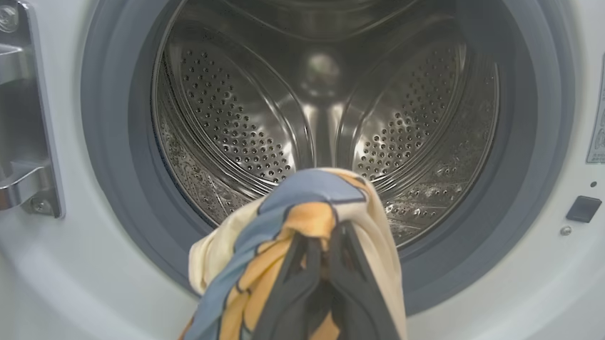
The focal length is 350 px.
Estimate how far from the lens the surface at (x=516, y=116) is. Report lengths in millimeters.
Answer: 254mm.
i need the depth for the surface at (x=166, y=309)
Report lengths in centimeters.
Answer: 30.3cm.
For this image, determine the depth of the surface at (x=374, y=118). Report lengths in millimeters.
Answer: 568mm.
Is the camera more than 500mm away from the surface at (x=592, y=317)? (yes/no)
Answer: No.
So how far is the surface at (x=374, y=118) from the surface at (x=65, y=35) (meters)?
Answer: 0.443m.
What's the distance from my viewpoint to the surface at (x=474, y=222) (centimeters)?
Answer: 30.3cm.
